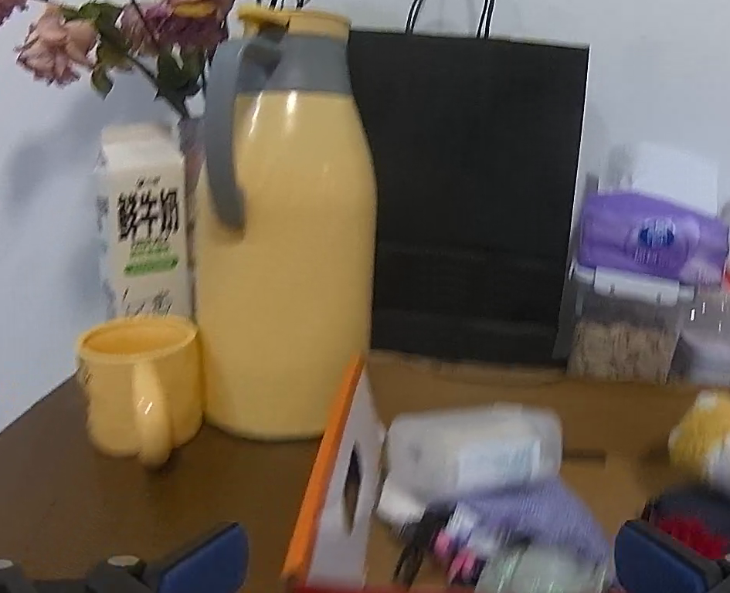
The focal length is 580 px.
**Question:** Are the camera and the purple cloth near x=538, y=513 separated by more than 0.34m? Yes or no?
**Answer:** no

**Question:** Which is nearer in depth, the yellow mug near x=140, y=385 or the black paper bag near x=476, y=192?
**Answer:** the yellow mug

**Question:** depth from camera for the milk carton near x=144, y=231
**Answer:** about 0.486m

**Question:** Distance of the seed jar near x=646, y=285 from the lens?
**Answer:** about 0.461m

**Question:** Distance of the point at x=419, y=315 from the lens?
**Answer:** about 0.535m

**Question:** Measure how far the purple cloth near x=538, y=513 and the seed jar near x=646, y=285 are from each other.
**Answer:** about 0.280m

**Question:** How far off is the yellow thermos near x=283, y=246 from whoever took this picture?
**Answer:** about 0.387m

